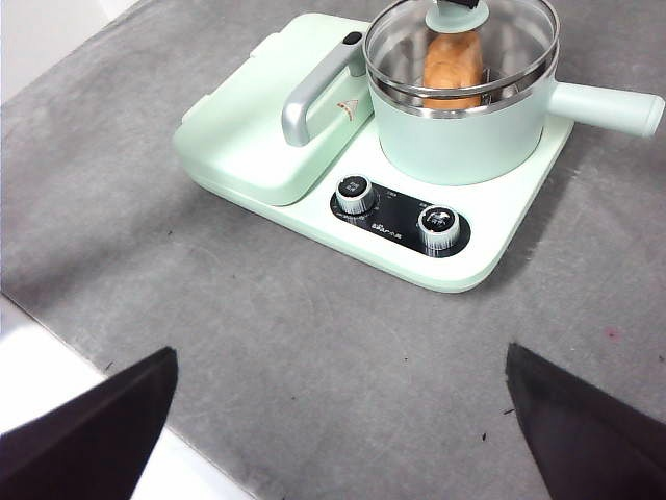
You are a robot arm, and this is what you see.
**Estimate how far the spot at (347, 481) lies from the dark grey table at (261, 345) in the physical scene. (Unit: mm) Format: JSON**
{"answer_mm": 139}

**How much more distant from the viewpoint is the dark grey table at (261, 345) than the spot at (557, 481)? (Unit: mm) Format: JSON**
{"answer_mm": 330}

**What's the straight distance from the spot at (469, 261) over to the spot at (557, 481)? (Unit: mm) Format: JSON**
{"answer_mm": 285}

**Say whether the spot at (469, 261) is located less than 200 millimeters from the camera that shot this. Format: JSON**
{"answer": false}

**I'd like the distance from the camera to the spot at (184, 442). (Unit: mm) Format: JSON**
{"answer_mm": 396}

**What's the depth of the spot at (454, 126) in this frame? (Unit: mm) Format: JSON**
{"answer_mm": 365}

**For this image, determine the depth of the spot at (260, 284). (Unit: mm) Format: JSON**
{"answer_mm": 468}

